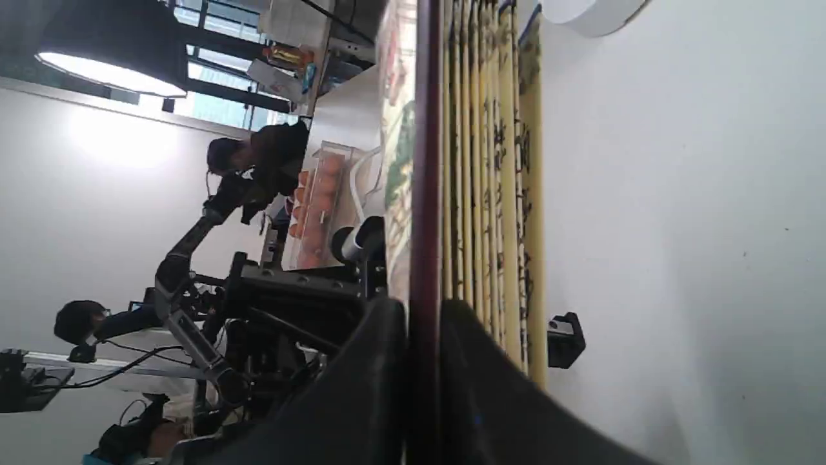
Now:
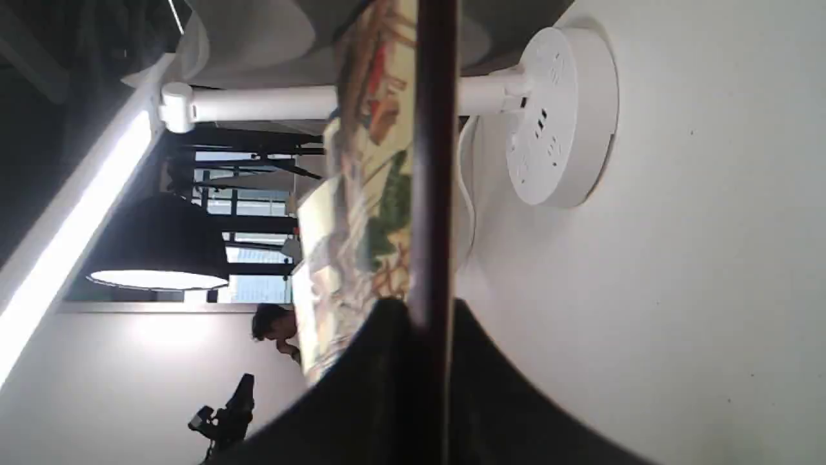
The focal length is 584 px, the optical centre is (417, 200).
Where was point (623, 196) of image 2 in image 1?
[677, 22]
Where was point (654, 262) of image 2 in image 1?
[696, 101]
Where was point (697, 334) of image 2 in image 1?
[730, 183]
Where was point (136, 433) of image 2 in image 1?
[78, 225]
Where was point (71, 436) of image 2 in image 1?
[11, 215]
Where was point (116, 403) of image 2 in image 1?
[60, 192]
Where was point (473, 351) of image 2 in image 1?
on the gripper
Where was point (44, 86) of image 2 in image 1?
out of view
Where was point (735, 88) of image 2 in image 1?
out of view
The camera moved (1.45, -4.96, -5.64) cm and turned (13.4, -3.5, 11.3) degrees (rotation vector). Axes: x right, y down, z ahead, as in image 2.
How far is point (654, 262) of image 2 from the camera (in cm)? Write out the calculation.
Same point in image 1: (696, 101)
Lens distortion: small
Corrected for the turn = (696, 101) rotated by (-13.4, 3.5, -11.3) degrees = (722, 180)
Parallax in y = 180 − 262 = -82 px
Pixels from centre = 180 − 200 = -20 px
Depth = (focal length × move down − pixels from centre × move ahead) / parallax = (584 × (-4.96) − (-20) × (-5.64)) / (-82) = (-2896.64 − 112.8) / (-82) = -3009.44 / (-82) = 36.7 cm
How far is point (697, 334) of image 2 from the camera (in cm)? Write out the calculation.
Same point in image 1: (730, 183)
Lens distortion: small
Corrected for the turn = (730, 183) rotated by (-13.4, 3.5, -11.3) degrees = (784, 254)
Parallax in x = 784 − 697 = 87 px
Pixels from centre = 784 − 417 = 367 px
Depth = (focal length × move right − pixels from centre × move ahead) / parallax = (584 × 1.45 − 367 × (-5.64)) / 87 = (846.8 − (-2069.88)) / 87 = 2916.68 / 87 = 33.5 cm
